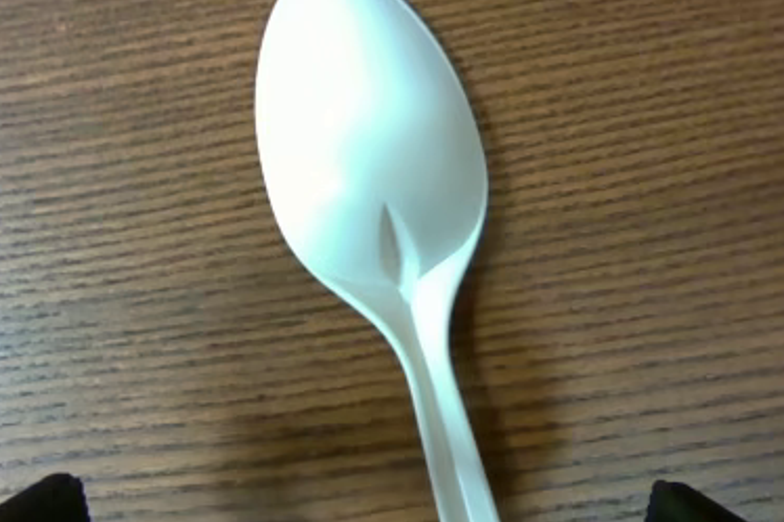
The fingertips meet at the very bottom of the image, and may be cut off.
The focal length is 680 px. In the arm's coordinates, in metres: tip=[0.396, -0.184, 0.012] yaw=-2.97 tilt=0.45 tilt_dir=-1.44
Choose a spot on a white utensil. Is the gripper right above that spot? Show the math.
White utensil: pixel (363, 118)
Where the gripper would land: (361, 463)
Gap right in the image: about 0.000 m
Gap up in the image: about 0.059 m
Image right, in the arm's axes = (cos(yaw), sin(yaw)) = (cos(-2.97), sin(-2.97)) = (-0.985, -0.171)
Image up, in the arm's axes = (-sin(yaw), cos(yaw)) = (0.171, -0.985)
Move = gap right * image right + gap up * image up = 0.000 * (-0.985, -0.171) + 0.059 * (0.171, -0.985) = (0.010, -0.058) m
Target = tip + move = (0.396, -0.184) + (0.010, -0.058) = (0.406, -0.242) m
Distance to move = sqrt(0.010^2 + (-0.058)^2) = 0.059 m
Lined up (within 0.02 m)? 0.059 >= 0.02, so no
